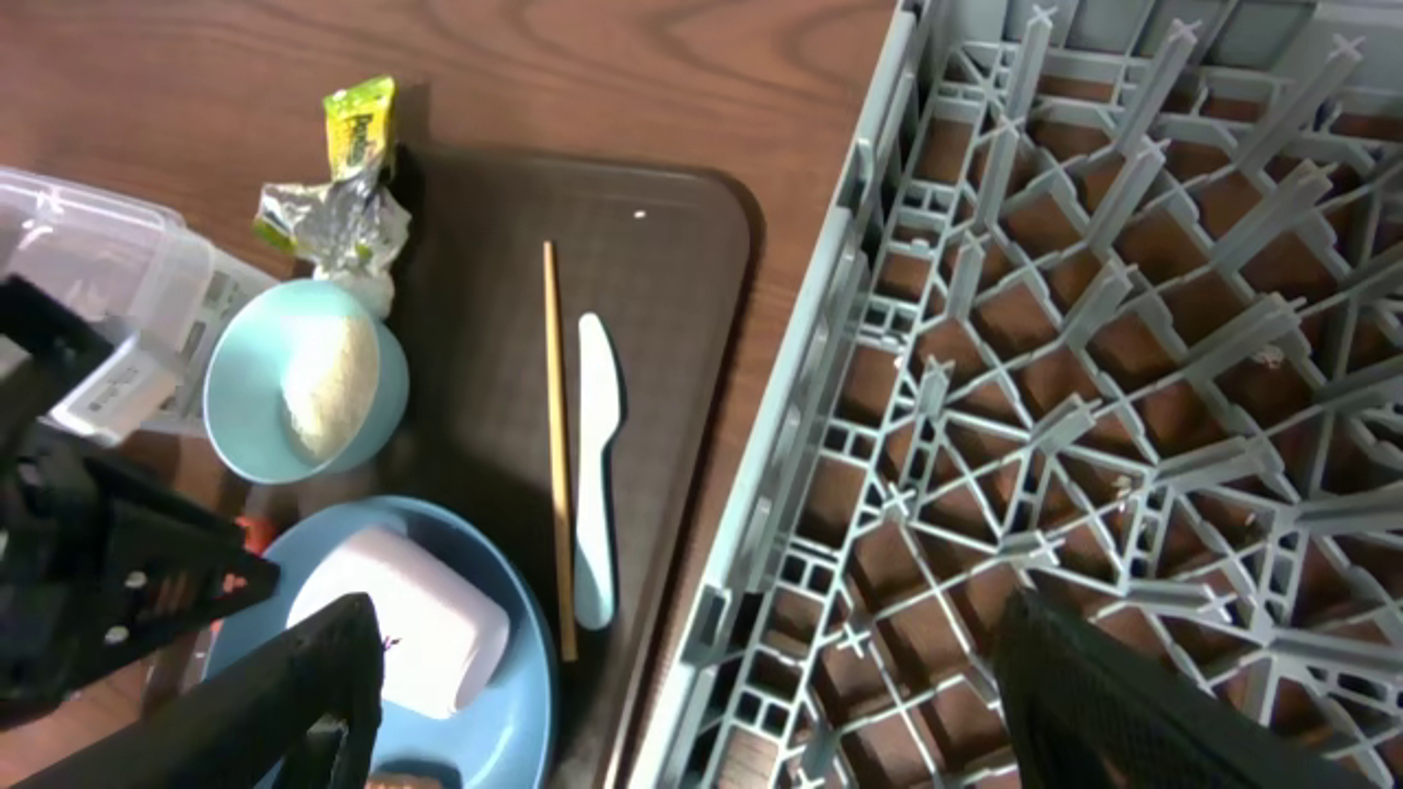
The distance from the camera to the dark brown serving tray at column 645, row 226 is 42.5 centimetres.
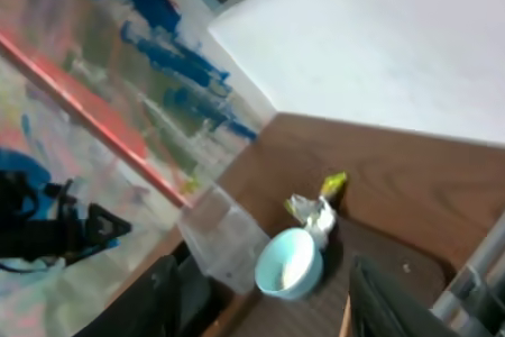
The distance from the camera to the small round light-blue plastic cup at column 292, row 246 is 64.3 centimetres.
